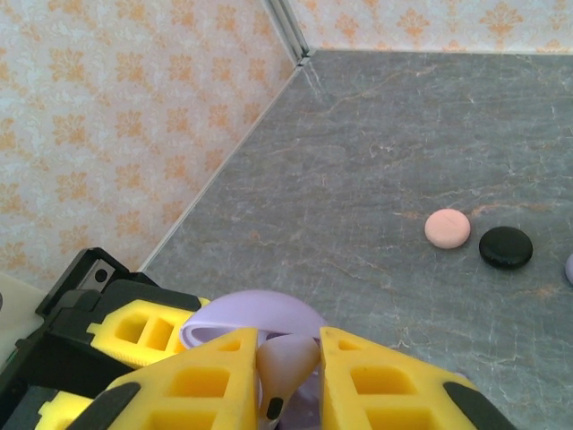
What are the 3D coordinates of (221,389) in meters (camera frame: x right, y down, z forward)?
(-0.014, 0.037, 0.072)

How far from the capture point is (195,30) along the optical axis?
2.137ft

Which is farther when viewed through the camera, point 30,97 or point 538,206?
point 30,97

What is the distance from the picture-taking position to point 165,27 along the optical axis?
0.61 metres

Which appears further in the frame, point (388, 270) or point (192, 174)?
point (192, 174)

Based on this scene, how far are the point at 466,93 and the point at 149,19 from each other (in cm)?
52.9

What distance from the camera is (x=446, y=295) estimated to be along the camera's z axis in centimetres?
38.5

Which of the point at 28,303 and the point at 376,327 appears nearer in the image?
the point at 28,303

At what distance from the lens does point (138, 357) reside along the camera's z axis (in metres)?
0.12

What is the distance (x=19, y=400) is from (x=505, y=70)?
634 mm

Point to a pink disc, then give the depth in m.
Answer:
[447, 227], 0.407 m

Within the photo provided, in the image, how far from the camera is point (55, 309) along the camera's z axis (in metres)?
0.13

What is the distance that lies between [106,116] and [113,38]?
126 mm

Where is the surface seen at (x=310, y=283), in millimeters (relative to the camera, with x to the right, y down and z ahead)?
(27, 95, 467)

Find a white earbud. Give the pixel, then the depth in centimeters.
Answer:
[288,354], 8.6 centimeters

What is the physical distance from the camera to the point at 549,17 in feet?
1.59

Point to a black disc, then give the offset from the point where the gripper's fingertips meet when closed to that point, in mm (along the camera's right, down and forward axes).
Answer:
(505, 246), offset (227, 2, 273)

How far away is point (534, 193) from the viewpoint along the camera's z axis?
0.40 meters

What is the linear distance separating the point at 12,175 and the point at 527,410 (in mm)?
698

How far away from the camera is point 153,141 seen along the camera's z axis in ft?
2.16
